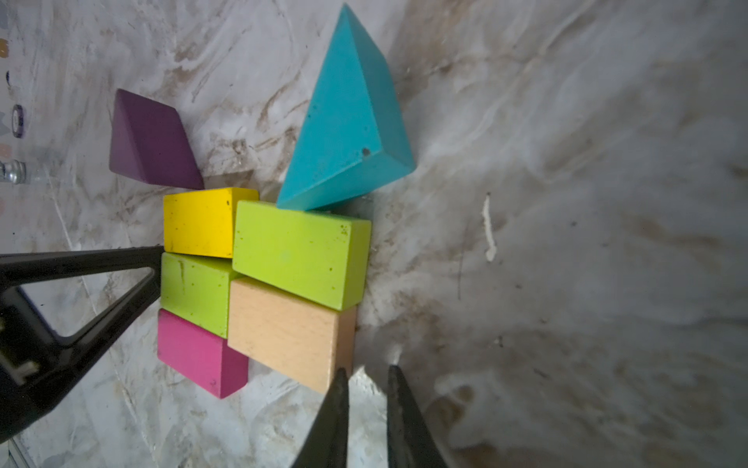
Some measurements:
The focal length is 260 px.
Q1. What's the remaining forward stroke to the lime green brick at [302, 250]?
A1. Around 0.021 meters

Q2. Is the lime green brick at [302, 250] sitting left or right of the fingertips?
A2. Left

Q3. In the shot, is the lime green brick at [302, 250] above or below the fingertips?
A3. Above

